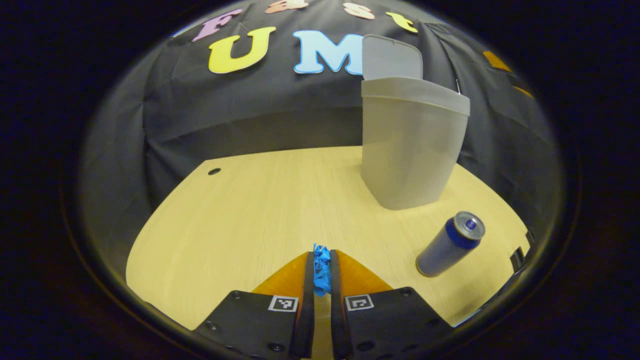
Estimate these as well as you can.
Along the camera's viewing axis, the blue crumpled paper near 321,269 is 11.3 cm out.
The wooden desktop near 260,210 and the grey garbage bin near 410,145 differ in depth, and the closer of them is the grey garbage bin.
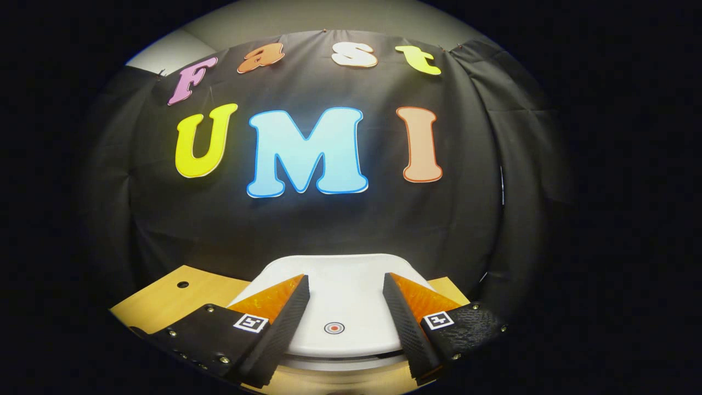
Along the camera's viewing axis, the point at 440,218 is 54.1 cm out.
